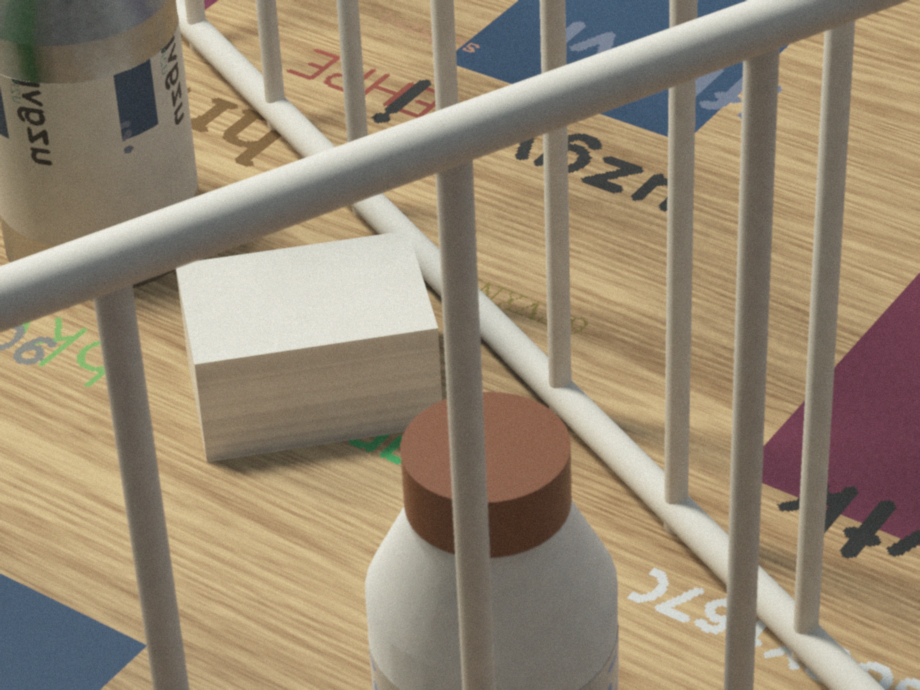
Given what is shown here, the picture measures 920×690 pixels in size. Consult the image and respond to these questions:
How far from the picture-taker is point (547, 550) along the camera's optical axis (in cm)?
47.8

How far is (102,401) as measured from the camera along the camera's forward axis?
661 mm

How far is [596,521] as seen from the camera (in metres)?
0.620

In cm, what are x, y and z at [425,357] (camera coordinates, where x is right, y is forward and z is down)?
(-0.8, 63.5, 0.3)

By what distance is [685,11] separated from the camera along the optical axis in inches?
20.88

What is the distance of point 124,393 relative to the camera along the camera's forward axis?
37.5 cm

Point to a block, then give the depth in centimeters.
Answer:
(309, 344), 62.7 centimeters

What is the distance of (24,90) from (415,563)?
227 mm

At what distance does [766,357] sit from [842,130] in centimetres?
7.1

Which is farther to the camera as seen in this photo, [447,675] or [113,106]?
[113,106]

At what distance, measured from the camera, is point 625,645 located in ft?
1.931

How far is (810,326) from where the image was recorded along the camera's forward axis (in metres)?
0.527

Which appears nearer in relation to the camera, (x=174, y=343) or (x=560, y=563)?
(x=560, y=563)

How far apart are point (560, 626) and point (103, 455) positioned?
0.641 feet

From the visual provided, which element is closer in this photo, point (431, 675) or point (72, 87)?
point (431, 675)

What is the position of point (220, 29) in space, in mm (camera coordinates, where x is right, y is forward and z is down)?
(-70, 794, -92)

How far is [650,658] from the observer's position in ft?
1.920

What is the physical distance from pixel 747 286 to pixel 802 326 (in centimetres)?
24.5
